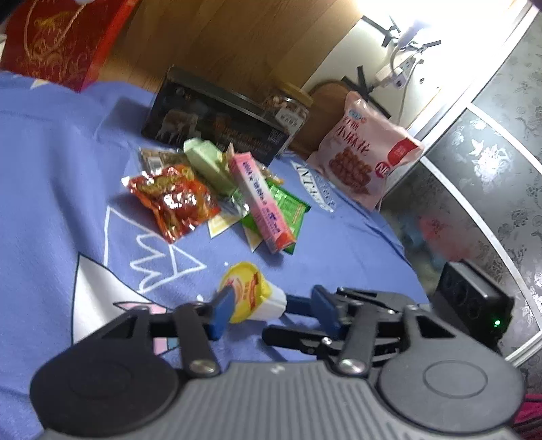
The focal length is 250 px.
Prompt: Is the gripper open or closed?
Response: The gripper looks closed around a small yellow and white item.

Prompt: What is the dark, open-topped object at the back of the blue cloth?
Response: A black box or bin

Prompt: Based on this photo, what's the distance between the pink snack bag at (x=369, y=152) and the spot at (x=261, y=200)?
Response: about 39.8 centimetres

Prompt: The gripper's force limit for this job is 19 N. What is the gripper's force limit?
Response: 19 N

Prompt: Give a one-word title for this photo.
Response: Grasping

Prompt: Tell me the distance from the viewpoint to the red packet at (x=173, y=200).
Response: about 21.0 centimetres

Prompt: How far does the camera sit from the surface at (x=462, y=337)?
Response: about 6.1 centimetres

